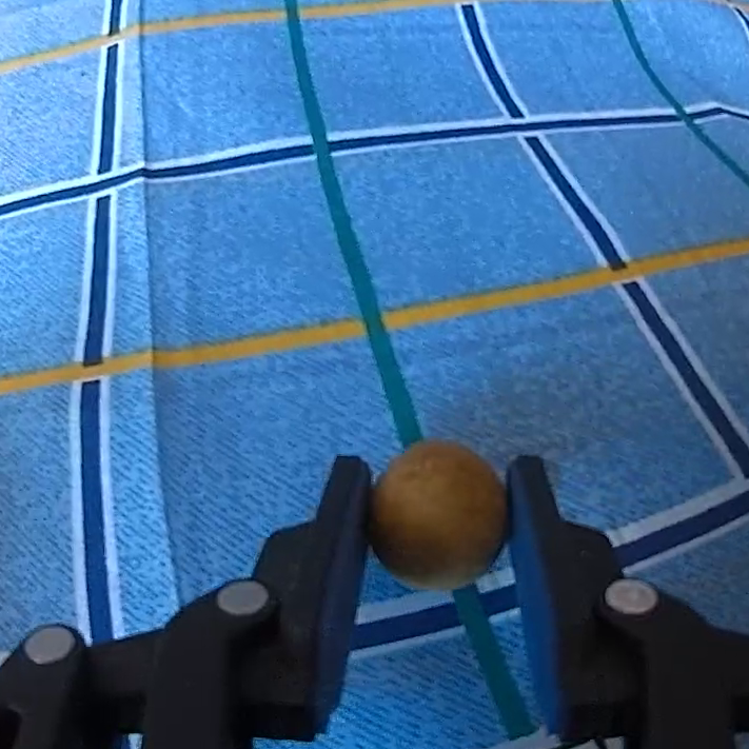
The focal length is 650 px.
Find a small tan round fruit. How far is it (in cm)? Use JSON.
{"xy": [440, 504], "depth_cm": 10.6}
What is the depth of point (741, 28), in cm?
28.9
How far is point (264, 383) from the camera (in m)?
0.156
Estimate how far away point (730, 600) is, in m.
0.123
